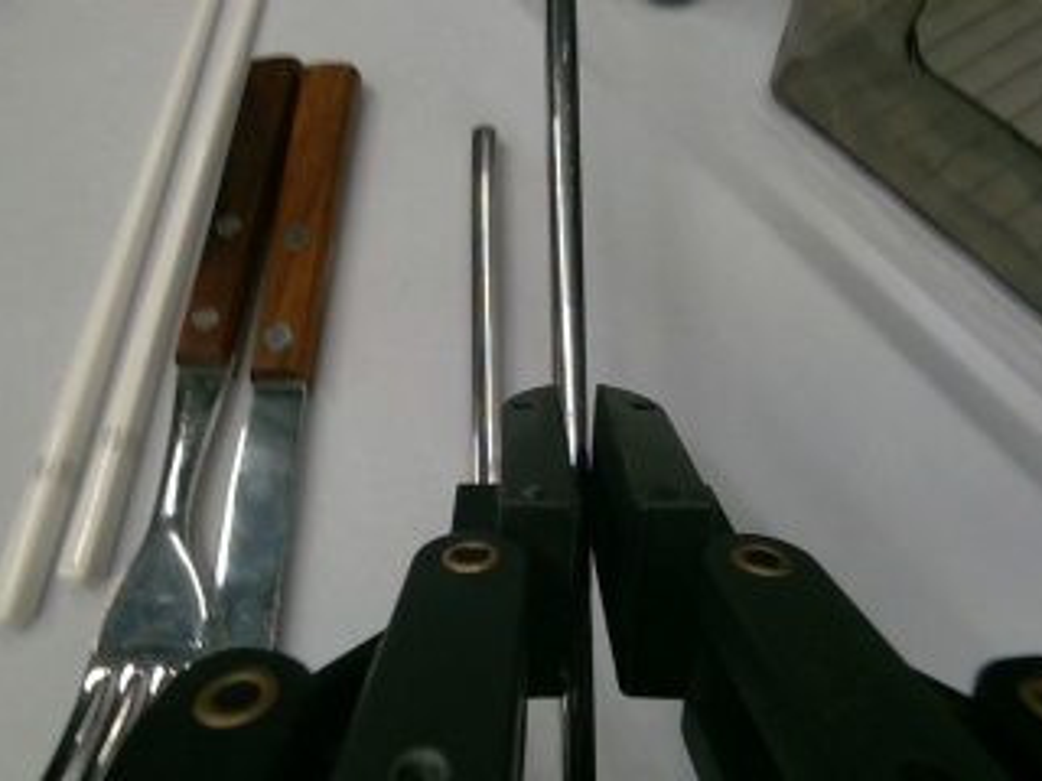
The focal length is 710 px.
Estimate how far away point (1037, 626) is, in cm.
12.8
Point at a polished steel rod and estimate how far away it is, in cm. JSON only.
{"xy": [483, 138], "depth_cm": 18.8}
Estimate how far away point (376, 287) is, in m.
0.173
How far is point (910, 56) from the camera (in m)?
0.149
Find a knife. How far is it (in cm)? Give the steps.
Pixel: (258, 522)
Endpoints: (256, 351), (314, 360)
Span in pixels = √((314 − 256)² + (360 − 351)²) = 59 px
True span ≈ 1.3 cm
Distance from the camera = focal length × true span ÷ span in pixels = 710 × 1.3 ÷ 59 = 15.6 cm
